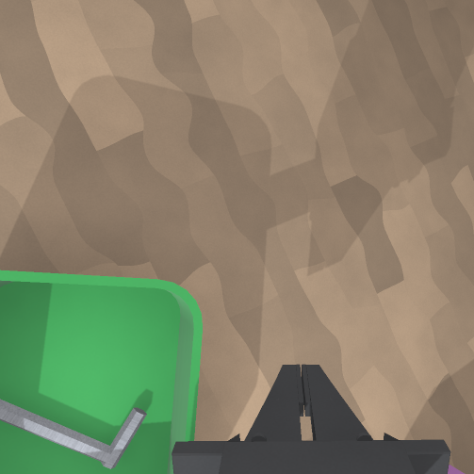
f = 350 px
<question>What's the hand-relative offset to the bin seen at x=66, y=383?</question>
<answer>11.2 cm left, 0.3 cm down, 0.6 cm back</answer>
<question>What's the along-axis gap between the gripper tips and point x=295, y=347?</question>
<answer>about 4.0 cm</answer>
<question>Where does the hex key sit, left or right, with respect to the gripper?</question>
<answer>left</answer>
